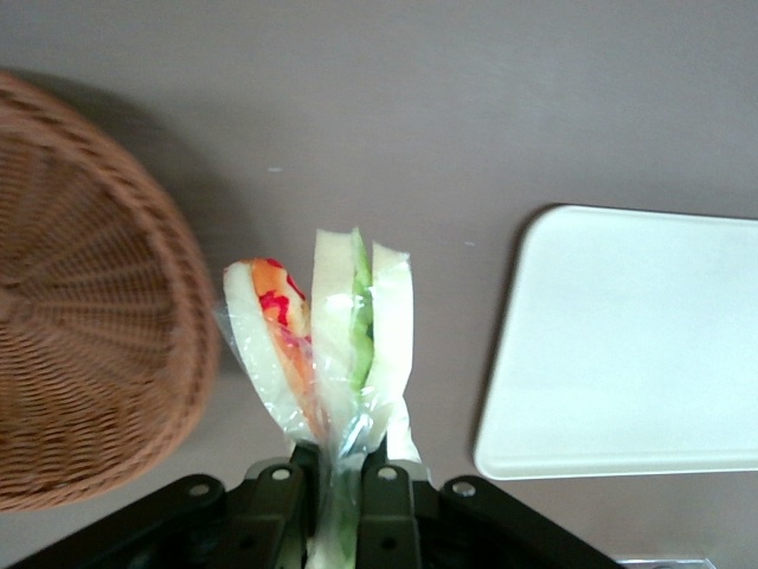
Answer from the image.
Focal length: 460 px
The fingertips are 192 mm off the table.
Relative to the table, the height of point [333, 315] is 197 mm.
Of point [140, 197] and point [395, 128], point [395, 128] is lower.
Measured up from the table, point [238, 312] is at 193 mm.
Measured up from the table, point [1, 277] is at 20 mm.
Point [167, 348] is 15 mm above the table.
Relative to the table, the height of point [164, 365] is 17 mm.
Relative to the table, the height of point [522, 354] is 0 mm.
